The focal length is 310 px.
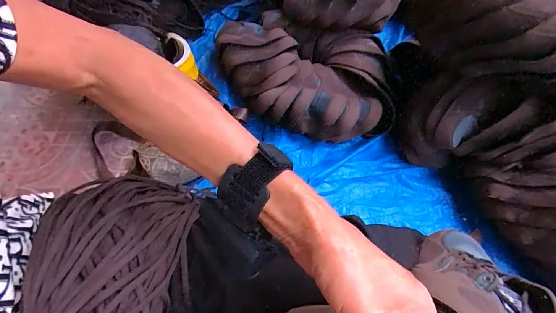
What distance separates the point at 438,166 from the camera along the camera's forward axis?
711 mm

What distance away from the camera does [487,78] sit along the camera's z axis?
23.26 inches

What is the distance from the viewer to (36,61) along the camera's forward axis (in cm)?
18.5

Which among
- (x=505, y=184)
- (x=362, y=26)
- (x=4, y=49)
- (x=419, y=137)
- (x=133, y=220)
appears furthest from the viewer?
(x=362, y=26)

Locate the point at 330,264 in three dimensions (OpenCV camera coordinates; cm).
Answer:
(3.1, 6.3, 17.8)

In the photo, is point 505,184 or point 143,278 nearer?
point 143,278

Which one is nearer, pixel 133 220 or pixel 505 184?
pixel 133 220

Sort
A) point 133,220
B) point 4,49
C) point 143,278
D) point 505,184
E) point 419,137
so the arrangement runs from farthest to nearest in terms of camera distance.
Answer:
point 419,137 → point 505,184 → point 133,220 → point 143,278 → point 4,49

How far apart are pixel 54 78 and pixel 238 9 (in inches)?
36.02

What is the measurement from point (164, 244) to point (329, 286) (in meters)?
0.195

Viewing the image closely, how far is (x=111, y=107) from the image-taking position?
0.221 metres

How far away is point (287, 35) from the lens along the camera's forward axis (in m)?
0.764

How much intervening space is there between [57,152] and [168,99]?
30.61 inches

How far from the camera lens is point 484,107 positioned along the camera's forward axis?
2.022 feet

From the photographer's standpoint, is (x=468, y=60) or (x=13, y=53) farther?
(x=468, y=60)

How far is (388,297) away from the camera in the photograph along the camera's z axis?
17.5 centimetres

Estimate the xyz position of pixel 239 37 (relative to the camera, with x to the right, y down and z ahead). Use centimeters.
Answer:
(-10.0, -31.2, 80.0)

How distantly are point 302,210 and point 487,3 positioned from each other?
585mm

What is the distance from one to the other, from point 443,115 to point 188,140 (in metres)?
0.637

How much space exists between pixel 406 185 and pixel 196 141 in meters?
0.651

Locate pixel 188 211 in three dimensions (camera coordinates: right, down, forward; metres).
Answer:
(-0.105, 0.064, 0.356)

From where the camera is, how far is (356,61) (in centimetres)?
76.0

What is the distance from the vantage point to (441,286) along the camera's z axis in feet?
1.021
